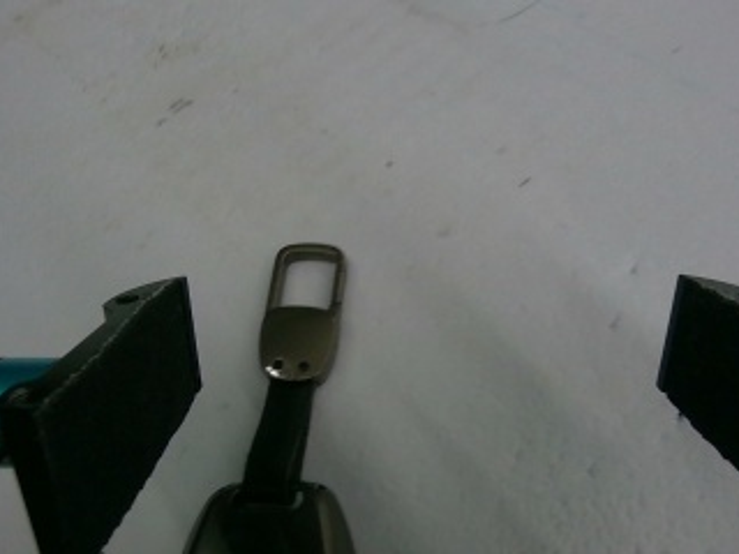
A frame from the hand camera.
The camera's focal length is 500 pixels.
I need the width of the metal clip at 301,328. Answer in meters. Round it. 0.02 meters
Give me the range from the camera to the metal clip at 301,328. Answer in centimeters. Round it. 14 centimeters
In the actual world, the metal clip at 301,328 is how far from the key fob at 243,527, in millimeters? 50 millimeters
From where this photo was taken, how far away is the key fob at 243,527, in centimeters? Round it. 11 centimeters
